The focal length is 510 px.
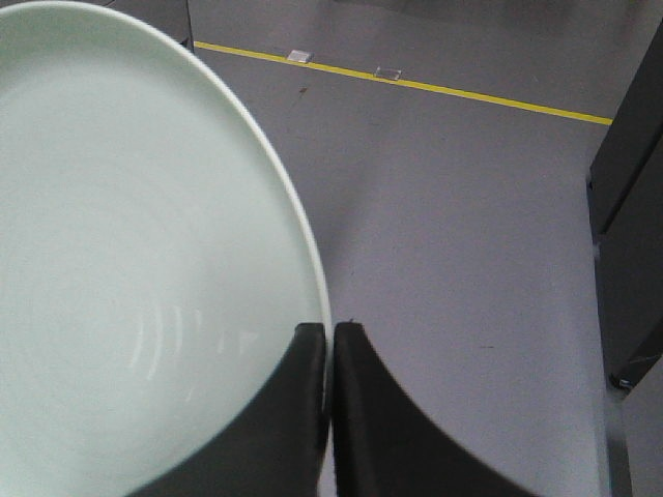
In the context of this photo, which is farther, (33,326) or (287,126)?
(287,126)

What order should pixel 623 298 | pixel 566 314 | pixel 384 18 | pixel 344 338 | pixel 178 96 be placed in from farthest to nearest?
pixel 384 18, pixel 566 314, pixel 623 298, pixel 178 96, pixel 344 338

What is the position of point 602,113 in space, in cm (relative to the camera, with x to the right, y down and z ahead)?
(119.2, -51.8, 226.0)

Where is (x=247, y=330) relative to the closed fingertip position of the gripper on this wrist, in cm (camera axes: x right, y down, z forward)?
(-2.4, -0.1, 2.7)

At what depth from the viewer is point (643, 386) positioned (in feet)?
3.47

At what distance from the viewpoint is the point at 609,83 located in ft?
8.11

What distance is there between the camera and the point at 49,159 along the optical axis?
165 mm

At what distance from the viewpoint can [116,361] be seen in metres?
0.16

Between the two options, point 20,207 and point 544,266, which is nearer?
point 20,207

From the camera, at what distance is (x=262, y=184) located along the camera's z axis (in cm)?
14.2

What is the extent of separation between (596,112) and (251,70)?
1555mm

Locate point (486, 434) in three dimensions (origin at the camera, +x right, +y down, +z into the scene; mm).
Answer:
(351, 458, 1159)

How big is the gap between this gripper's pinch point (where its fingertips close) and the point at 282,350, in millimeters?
26

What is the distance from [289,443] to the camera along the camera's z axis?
0.07 meters

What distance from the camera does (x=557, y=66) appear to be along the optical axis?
8.454 feet

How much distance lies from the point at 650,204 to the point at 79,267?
1.40 m

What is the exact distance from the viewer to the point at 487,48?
2.70 metres

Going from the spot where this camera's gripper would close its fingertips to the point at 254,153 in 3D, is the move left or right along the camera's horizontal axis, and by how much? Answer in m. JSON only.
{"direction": "left", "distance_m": 0.021}

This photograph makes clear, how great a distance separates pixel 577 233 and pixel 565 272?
0.20m

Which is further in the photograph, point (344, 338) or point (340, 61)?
point (340, 61)

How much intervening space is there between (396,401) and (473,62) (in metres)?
2.72

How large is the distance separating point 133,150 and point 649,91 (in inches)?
64.75

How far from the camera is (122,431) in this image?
0.507 ft

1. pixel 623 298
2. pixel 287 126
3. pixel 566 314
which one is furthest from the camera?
pixel 287 126

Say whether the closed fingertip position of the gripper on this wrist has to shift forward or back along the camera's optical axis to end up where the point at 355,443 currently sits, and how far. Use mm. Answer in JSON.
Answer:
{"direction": "back", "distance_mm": 49}

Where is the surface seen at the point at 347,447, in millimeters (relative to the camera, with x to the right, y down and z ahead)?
(3, 36, 85)

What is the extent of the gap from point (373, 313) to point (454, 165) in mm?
788
